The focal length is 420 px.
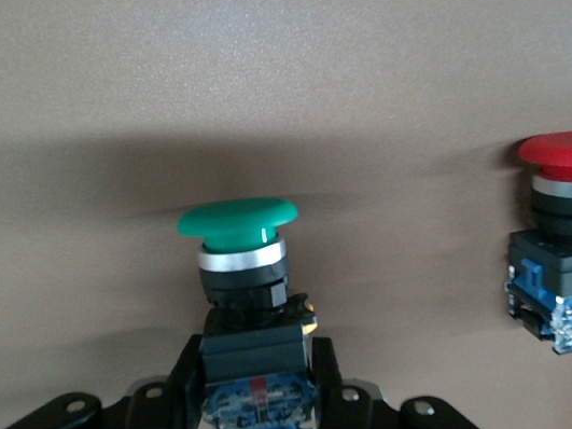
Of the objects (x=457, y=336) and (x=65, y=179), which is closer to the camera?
(x=65, y=179)

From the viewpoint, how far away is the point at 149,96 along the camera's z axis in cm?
14.2

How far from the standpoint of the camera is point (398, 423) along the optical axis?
11.0 centimetres

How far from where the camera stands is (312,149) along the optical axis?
0.153 meters

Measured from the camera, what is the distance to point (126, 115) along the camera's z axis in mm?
143

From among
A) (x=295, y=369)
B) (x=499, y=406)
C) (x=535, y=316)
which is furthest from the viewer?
(x=499, y=406)

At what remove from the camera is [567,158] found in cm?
14.0

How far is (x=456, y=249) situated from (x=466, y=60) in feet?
0.239

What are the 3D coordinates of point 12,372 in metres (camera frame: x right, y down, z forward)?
(-0.105, 0.060, 0.160)

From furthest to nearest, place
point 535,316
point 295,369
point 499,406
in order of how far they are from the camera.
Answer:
point 499,406
point 535,316
point 295,369

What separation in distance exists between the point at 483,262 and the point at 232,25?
0.134 meters

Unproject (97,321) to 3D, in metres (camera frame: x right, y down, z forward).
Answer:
(-0.072, 0.041, 0.159)

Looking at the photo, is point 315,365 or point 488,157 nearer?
point 315,365

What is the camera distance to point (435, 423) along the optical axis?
0.103 meters

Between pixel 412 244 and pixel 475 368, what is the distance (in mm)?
68

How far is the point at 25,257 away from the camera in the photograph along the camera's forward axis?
0.493 ft

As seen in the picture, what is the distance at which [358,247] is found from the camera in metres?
0.164

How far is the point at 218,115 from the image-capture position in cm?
14.6

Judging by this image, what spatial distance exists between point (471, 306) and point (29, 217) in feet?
0.576

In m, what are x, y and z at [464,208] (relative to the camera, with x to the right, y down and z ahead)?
(0.071, -0.002, 0.165)

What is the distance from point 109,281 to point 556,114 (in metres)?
0.183

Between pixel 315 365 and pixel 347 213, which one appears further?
pixel 347 213

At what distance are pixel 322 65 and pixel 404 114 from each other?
1.40 inches
